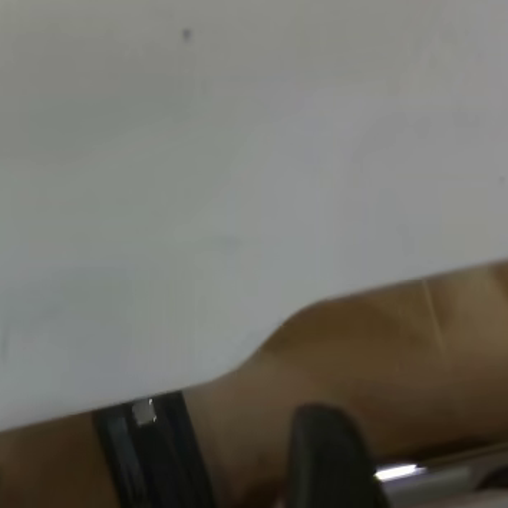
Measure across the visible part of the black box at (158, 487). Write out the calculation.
Actual size ≈ 12.9 cm
Edges: (120, 499), (207, 472)
Size in pixels = √((207 − 120)² + (499 − 472)²) = 91 px
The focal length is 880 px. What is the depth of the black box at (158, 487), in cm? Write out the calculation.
Distance from the camera = focal length × actual size ÷ size in pixels = 880 × 12.9 ÷ 91 = 124.7 cm
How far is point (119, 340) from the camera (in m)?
0.40
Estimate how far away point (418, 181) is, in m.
0.41
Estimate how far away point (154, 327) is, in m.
0.40
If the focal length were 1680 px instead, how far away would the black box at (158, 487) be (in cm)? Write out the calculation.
Distance from the camera = focal length × actual size ÷ size in pixels = 1680 × 12.9 ÷ 91 = 238.2 cm
